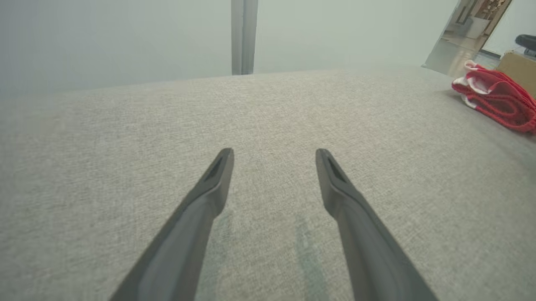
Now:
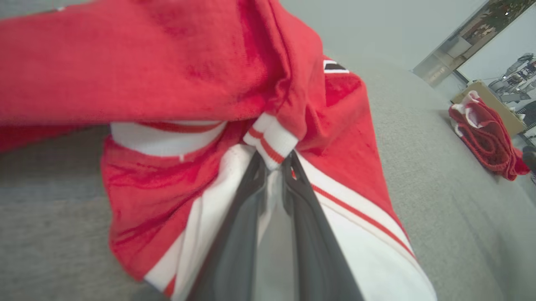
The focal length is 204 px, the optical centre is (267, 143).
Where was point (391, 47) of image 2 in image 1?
[392, 49]
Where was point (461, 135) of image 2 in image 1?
[475, 106]
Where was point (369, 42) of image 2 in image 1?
[368, 53]
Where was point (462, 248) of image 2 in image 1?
[481, 211]
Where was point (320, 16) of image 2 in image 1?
[310, 46]
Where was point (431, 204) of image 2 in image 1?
[431, 174]
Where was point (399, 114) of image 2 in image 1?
[390, 103]
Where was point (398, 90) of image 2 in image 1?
[391, 84]
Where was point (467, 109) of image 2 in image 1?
[469, 79]
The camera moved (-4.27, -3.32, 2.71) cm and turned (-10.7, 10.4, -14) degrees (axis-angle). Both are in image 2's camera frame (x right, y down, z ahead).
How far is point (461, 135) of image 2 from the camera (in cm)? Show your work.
In image 1: (475, 106)
Lens distortion: too large to triangulate
Estimated depth ≈ 33.5 cm
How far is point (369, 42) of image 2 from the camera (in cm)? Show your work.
In image 1: (368, 53)
Lens distortion: small
With the camera's turn undone = (368, 53) rotated by (10.7, -10.4, 14) degrees = (355, 37)
Parallax in x = 355 - 369 = -14 px
Pixels from centre = 355 - 267 = 88 px
Depth = (focal length × move right - pixels from centre × move ahead) / parallax = (204 × (-4.27) - 88 × 2.71) / (-14) = (-871.08 - 238.48) / (-14) = -1109.56 / (-14) = 79.3 cm
